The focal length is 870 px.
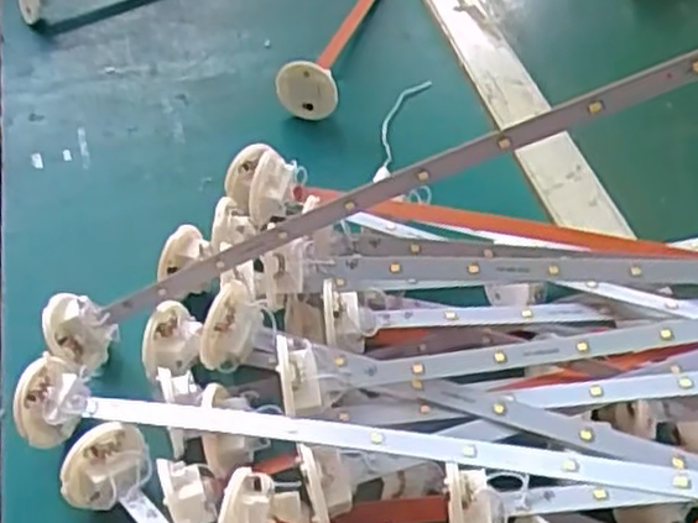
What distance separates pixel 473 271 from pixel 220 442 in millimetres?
131

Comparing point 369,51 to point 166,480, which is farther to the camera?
point 369,51

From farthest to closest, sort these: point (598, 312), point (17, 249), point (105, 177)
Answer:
1. point (105, 177)
2. point (17, 249)
3. point (598, 312)

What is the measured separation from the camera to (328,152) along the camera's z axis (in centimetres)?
53.3

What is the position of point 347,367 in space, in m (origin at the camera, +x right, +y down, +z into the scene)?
(-0.001, 0.043, 0.361)

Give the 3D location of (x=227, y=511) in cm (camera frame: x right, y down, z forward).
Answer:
(-4.4, 9.0, 31.8)

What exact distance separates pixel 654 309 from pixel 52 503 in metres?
0.273

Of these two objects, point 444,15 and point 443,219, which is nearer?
point 443,219

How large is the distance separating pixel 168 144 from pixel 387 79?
0.498 feet

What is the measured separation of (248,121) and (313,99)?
4.4cm

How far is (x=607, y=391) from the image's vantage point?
1.165 ft

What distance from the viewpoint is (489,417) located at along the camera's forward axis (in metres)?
0.357

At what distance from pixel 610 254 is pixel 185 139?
0.885 ft

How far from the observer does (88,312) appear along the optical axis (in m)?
0.401

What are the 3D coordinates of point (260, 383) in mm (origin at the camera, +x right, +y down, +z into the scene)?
(-39, 54, 387)

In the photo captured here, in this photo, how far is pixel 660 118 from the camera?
0.569 metres

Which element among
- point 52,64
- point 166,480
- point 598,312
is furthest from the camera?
point 52,64

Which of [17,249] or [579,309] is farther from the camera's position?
[17,249]

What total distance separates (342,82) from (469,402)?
28.9 cm

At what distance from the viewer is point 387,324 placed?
399mm

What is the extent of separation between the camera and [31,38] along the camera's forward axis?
0.614 metres

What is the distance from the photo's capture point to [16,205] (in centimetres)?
48.9

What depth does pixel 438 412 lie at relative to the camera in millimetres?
363
